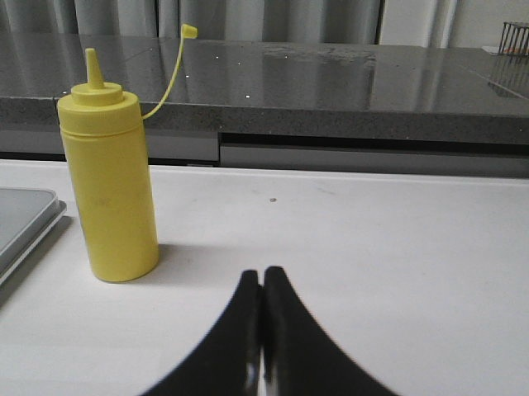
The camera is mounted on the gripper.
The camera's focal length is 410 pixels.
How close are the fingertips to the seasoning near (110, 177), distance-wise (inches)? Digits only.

9.6

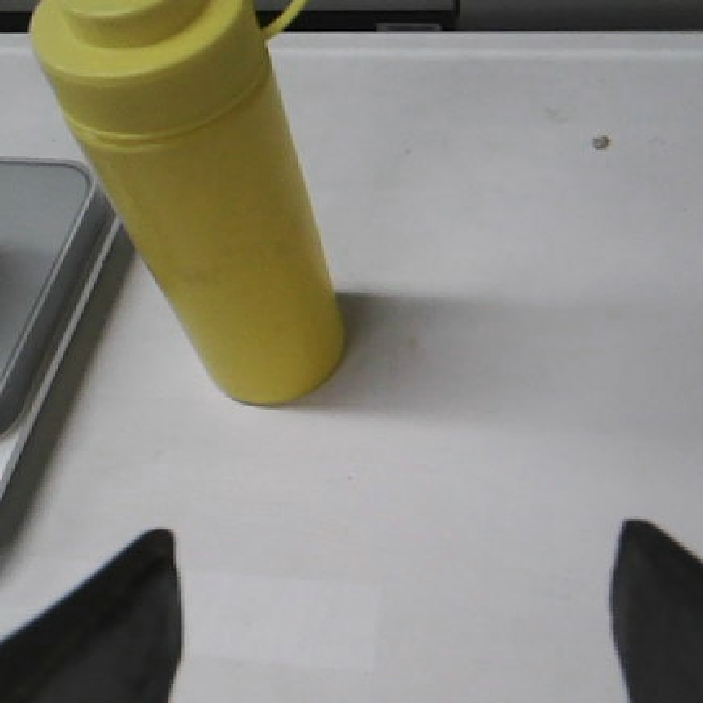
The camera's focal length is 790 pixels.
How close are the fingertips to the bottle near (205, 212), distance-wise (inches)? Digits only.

6.1

